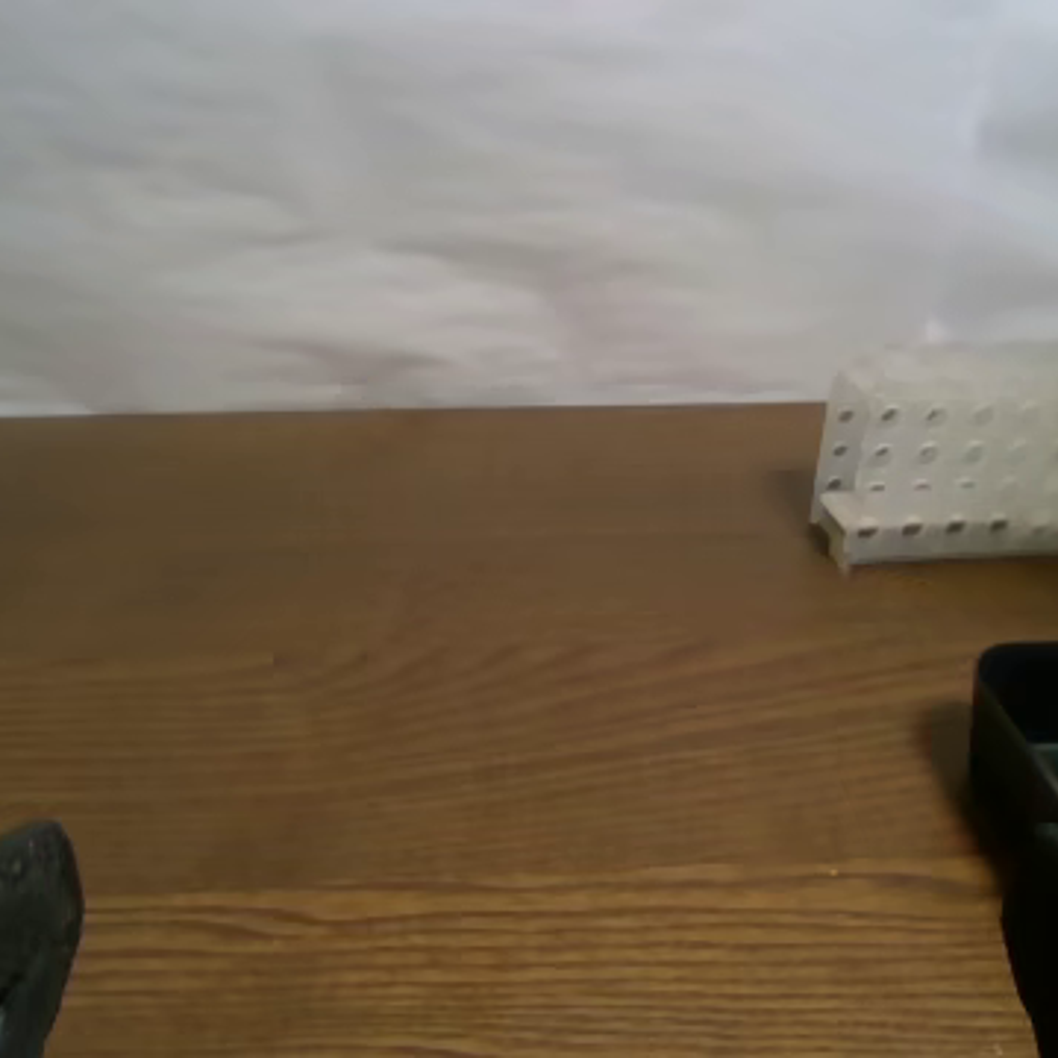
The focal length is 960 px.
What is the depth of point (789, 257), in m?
0.59
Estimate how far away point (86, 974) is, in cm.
27.7
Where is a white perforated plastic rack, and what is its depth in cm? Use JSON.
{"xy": [1009, 451], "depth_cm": 44.8}
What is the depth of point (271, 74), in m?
0.52
